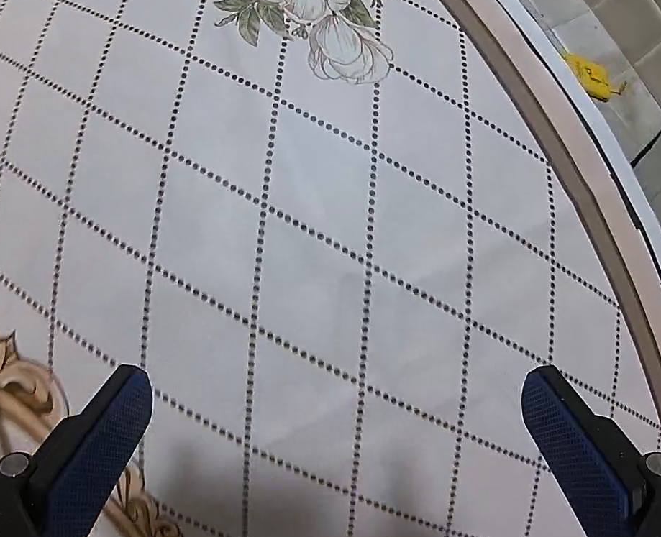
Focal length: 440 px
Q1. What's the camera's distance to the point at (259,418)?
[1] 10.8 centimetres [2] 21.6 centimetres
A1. 2

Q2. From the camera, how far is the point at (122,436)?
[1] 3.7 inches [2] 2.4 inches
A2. 1

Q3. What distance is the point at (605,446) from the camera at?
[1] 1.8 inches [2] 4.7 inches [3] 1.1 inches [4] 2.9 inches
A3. 4

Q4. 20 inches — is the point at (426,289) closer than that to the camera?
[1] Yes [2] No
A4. 1

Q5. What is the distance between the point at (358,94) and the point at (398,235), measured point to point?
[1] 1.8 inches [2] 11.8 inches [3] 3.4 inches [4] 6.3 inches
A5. 3

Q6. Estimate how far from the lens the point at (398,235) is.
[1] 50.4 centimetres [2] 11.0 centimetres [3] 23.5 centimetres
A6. 3

